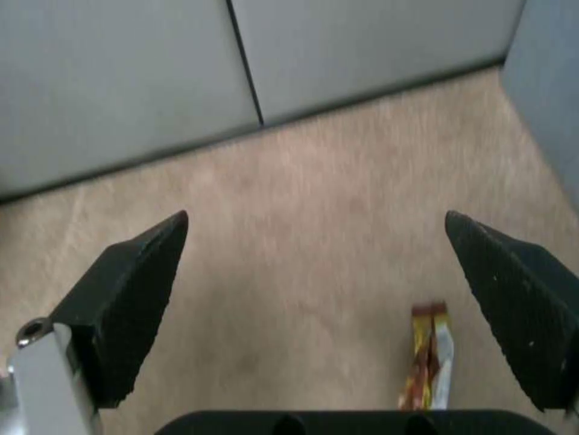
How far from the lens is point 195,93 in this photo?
0.469 m

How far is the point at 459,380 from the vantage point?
30.3 centimetres

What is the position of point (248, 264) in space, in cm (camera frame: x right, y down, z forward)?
(-5.7, 5.0, 41.1)

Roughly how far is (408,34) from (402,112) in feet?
0.297

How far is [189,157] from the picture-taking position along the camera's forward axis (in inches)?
21.02

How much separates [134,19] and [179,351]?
0.330 m

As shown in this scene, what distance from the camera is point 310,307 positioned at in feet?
1.202

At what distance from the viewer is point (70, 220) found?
0.524 meters

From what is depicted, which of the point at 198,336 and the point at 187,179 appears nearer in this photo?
the point at 198,336

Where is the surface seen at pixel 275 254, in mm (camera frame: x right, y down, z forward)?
(-20, 39, 411)

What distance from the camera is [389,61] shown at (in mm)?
465

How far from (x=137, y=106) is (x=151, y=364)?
0.300m

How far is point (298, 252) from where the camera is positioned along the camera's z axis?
40.5 cm

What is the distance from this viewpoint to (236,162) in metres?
0.506

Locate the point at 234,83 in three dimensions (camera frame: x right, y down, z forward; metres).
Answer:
(-0.087, -0.158, 0.464)

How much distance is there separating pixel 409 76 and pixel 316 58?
0.539 ft

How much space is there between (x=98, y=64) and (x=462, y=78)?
22.62 inches

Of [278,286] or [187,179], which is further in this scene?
[187,179]

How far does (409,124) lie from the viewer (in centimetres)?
47.4

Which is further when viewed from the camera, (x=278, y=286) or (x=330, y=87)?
(x=330, y=87)

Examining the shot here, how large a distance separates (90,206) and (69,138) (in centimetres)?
9.3
